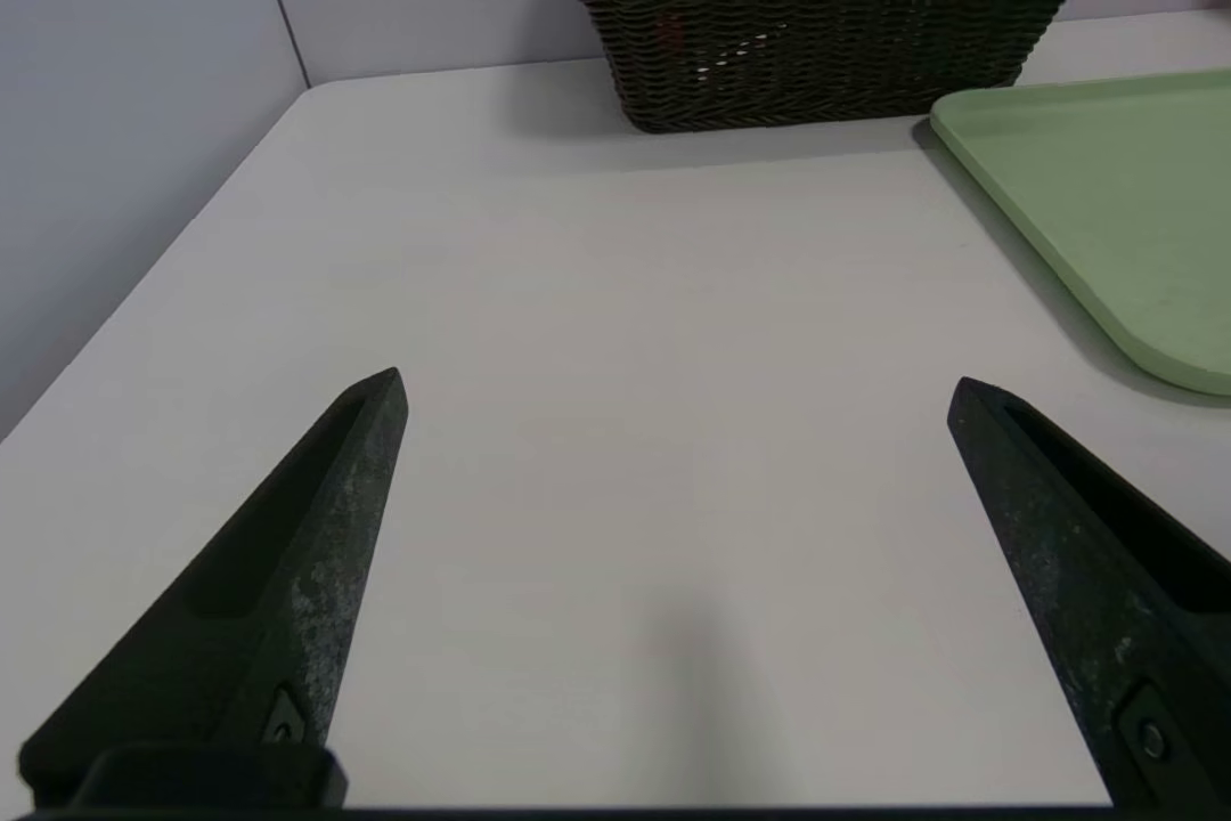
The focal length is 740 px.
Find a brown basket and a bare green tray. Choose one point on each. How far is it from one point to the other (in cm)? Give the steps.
Brown basket: pixel (724, 64), depth ~ 41.4 cm
Bare green tray: pixel (1164, 178), depth ~ 35.5 cm
Difference across the image ~ 22.3 cm
Depth difference = 41.4 - 35.5 = 5.9 cm
Total distance = sqrt(difference across the image**2 + depth difference**2) = sqrt(22.3**2 + 5.9**2) = 23.1 cm
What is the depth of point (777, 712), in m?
0.181
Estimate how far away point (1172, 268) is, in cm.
29.9
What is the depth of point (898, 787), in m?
0.166
